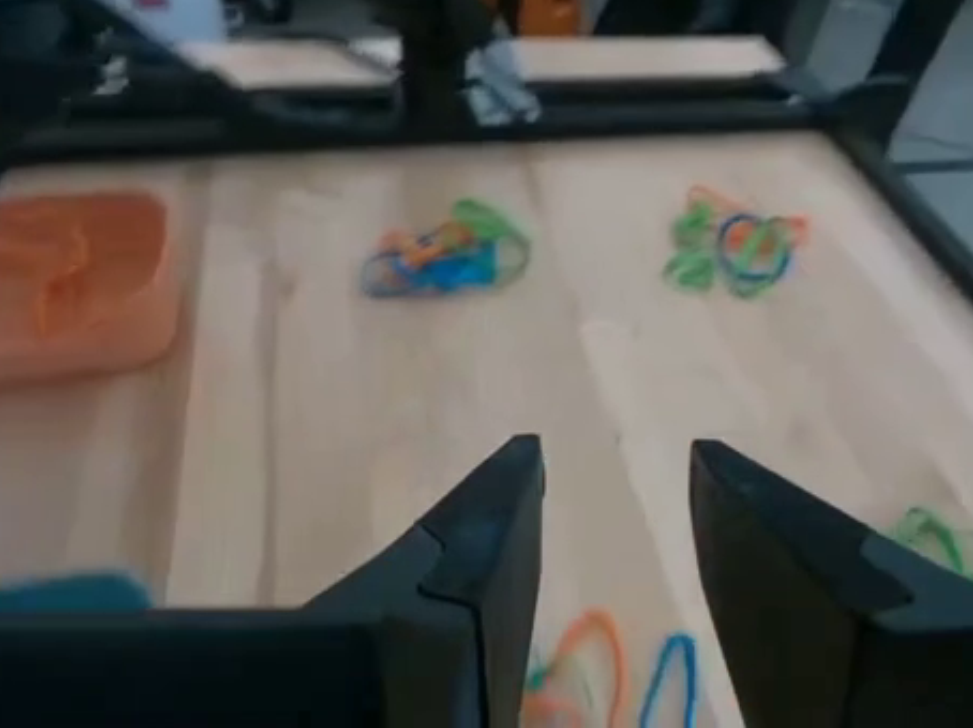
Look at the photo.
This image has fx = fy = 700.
Would the gripper still be short of the small orange plastic basket at (33, 298) after advancing 0.4m in the direction it points? Yes or no? No
Before grasping the small orange plastic basket at (33, 298), does the gripper need to go left? Yes or no? Yes
